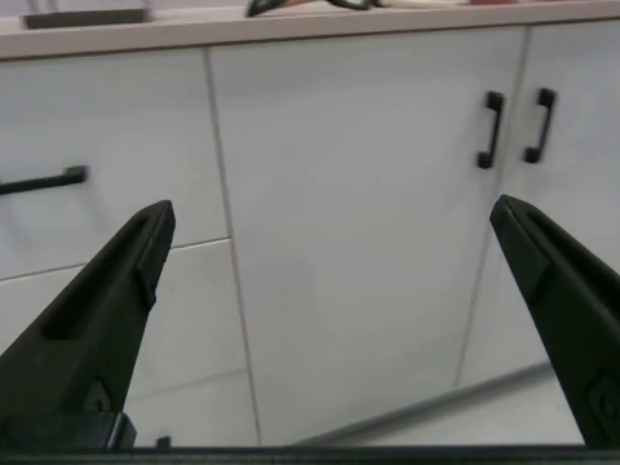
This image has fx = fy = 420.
Distance of point [31, 144] from the lens (cm)? Return JSON.
Answer:
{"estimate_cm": 41.9}
Work out how far point [523, 376] is from the camera's viewpoint. Report lengths in cm. Return JSON.
Answer:
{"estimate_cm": 97.2}
Is point [554, 279] at a shallower depth than point [309, 76]? Return JSON.
Answer:
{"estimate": true}
If I'm looking through this camera, how far away is point [36, 260] (cm)? Return JSON.
Answer:
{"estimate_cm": 46.5}
how far away is point [31, 144] from point [578, 353]
Report lengths in cm. Return JSON.
Answer:
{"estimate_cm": 48.2}
How far from the camera would you say point [377, 373] is (cm)? Return JSON.
Answer:
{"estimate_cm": 72.6}
